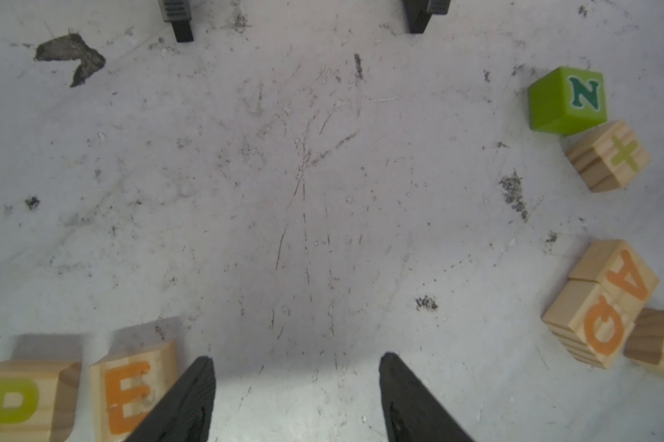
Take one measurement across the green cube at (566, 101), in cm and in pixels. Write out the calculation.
Actual span ≈ 3.8 cm
Edges: (564, 67), (569, 134)
Span in the image = sqrt((569 - 564)^2 + (134 - 67)^2) = 67 px
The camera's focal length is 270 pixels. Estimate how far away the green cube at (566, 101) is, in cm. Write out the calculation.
Depth = focal length * actual span / span in the image = 270 * 3.8 / 67 = 15.3 cm
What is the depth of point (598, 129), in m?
0.162
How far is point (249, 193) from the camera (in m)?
0.140
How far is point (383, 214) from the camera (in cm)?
14.8
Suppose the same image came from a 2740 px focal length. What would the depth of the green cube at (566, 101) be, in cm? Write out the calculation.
Depth = focal length * actual span / span in the image = 2740 * 3.8 / 67 = 155.4 cm
